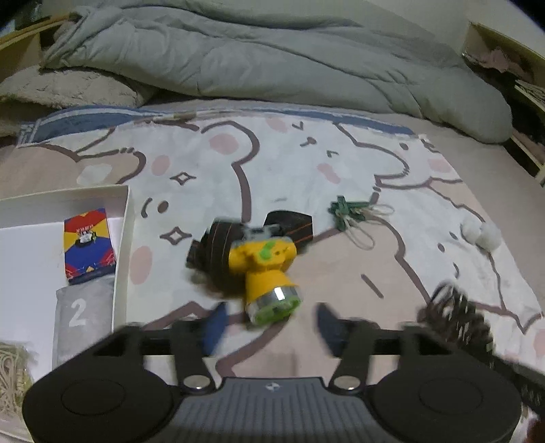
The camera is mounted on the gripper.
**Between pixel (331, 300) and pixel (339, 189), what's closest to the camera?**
I'd say pixel (331, 300).

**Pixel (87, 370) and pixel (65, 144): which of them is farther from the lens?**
It's pixel (65, 144).

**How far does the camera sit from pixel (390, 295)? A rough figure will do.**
Looks like 26 cm.

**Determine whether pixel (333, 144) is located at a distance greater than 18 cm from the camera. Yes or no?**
Yes

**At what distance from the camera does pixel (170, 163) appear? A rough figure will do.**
35 cm.

